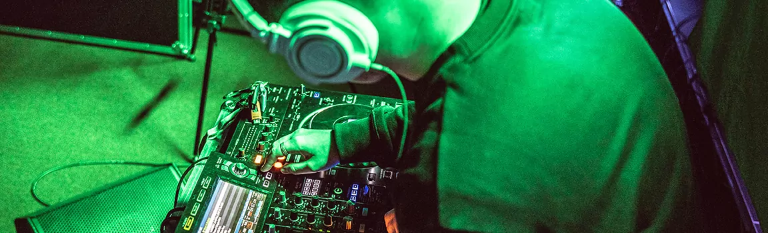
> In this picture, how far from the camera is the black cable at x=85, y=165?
about 1.66m
